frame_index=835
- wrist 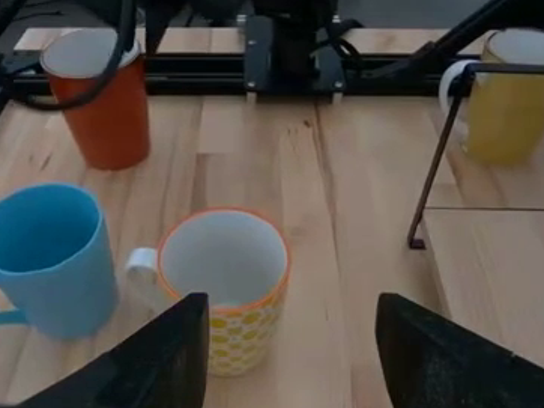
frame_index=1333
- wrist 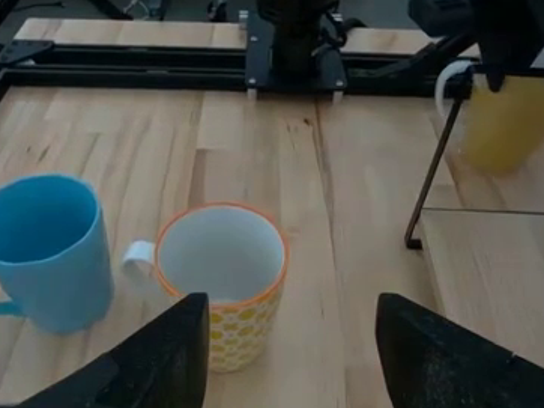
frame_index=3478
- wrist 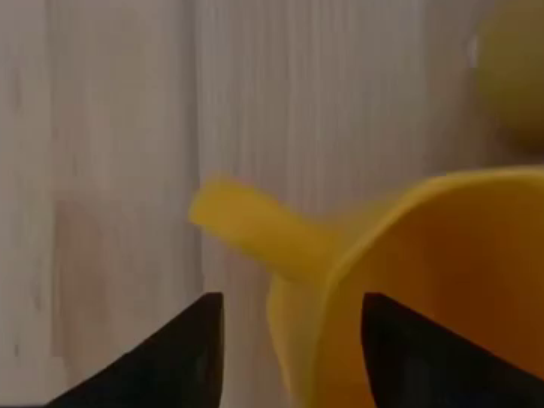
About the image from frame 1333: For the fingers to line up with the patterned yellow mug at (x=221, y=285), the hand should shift 0.036 m left.
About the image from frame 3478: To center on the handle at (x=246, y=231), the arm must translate left.
